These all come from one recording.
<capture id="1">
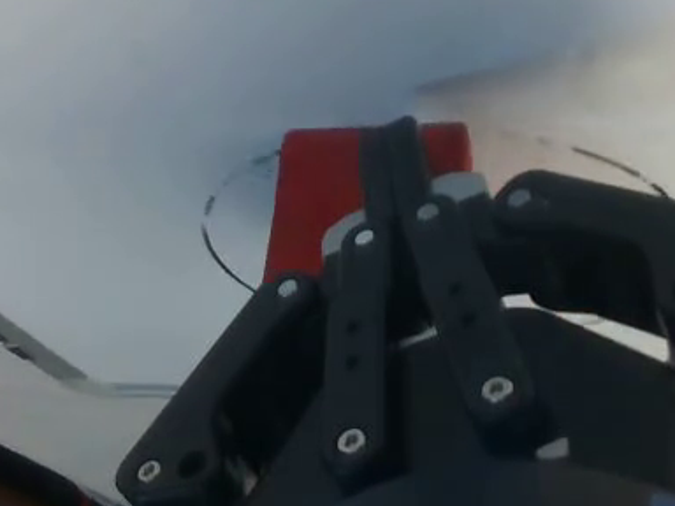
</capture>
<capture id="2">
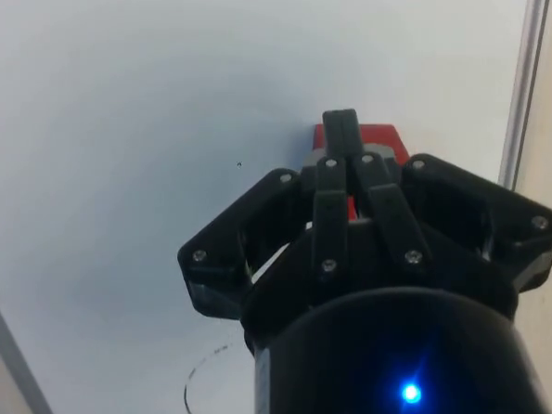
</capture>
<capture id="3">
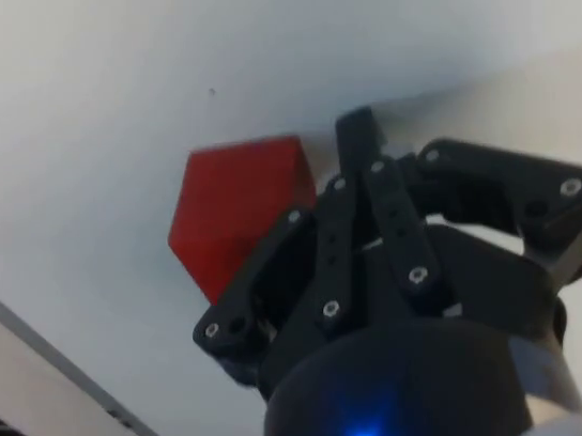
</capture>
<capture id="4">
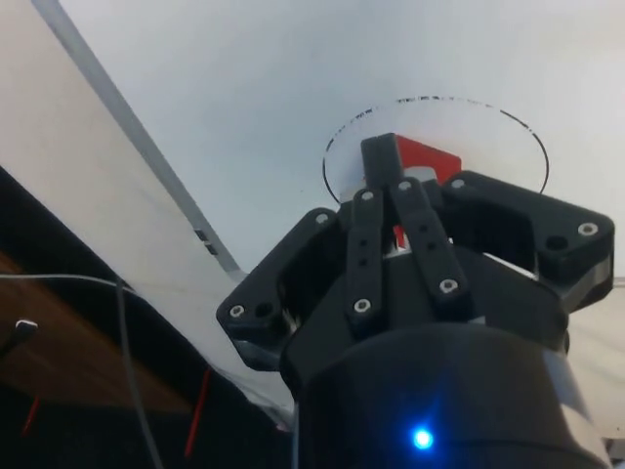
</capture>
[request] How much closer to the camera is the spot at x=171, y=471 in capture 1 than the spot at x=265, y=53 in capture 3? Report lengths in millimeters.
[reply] 78 mm
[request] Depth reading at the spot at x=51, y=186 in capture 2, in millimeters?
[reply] 366 mm
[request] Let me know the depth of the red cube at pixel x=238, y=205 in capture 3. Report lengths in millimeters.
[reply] 239 mm
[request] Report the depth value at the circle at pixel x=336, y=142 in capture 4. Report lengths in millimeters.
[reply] 397 mm
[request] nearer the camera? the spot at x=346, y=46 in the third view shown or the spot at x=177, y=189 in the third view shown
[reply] The spot at x=346, y=46 in the third view shown
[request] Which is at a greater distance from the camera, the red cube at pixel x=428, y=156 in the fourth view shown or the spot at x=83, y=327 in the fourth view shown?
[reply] The spot at x=83, y=327 in the fourth view shown
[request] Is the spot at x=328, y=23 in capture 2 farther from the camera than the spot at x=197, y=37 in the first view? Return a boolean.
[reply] True
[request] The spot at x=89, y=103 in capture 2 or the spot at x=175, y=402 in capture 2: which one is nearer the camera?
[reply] The spot at x=89, y=103 in capture 2
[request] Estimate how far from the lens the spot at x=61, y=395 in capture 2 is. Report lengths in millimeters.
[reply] 486 mm
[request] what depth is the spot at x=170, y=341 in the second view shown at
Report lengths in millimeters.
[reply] 450 mm
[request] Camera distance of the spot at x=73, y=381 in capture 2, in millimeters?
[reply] 475 mm
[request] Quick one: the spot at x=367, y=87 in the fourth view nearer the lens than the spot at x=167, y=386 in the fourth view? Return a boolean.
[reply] True
